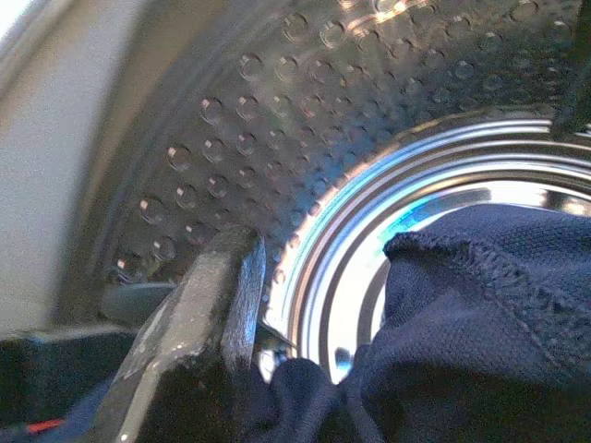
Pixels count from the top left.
> I want to know how far the point at (315, 254) is from the camera. Tell me briefly.
I'd say 547 mm.
> depth from camera for the point at (394, 191)
Tell me briefly.
About 562 mm.
> Distance, the point at (493, 327) to the point at (315, 254)? Tell me briefly.
Around 484 mm, point to point.
> Estimate how far from the lens the point at (533, 120) is. Tell me briefly.
The point at (533, 120) sits about 482 mm away.
> From the camera, how far is the point at (493, 327)? Tell me briefly.
65 mm from the camera.
> The point at (454, 249) to the point at (394, 191), how far? Tell me briefly.
About 496 mm apart.
> Between the point at (213, 170) and the point at (126, 186), what's the distance? Tell me briefly.
Estimated: 97 mm.
